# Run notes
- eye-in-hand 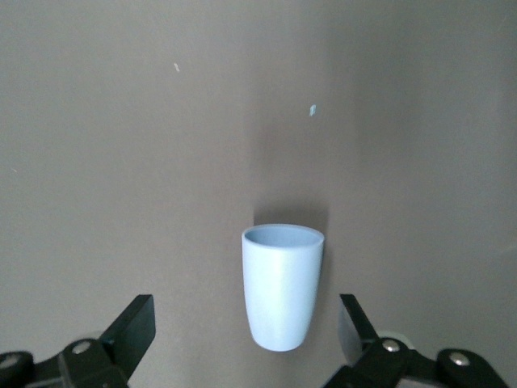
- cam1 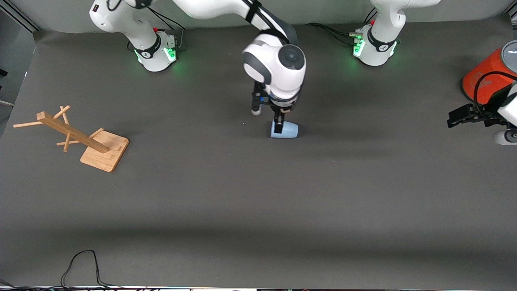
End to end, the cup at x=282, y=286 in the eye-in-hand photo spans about 12 centimeters.
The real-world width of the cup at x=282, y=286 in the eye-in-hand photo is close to 7 centimeters.
